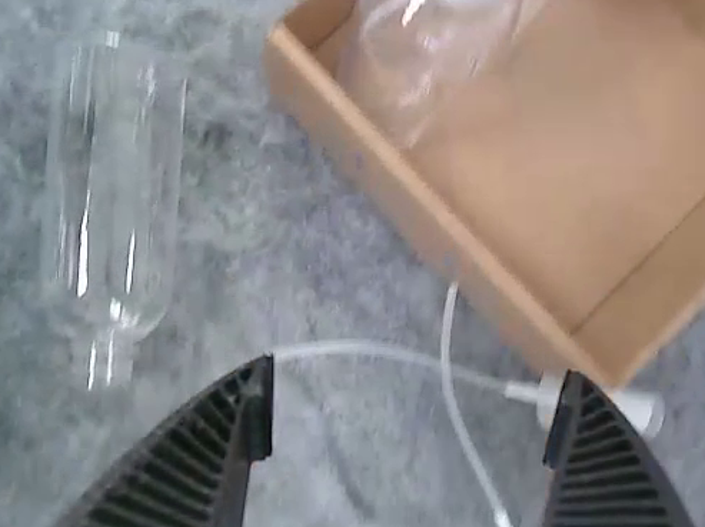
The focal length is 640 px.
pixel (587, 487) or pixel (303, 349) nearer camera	pixel (587, 487)
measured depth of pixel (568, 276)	26.4 centimeters
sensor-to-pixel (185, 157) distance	24.9 centimeters
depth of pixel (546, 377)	24.7 centimeters
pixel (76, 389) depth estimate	23.4 centimeters
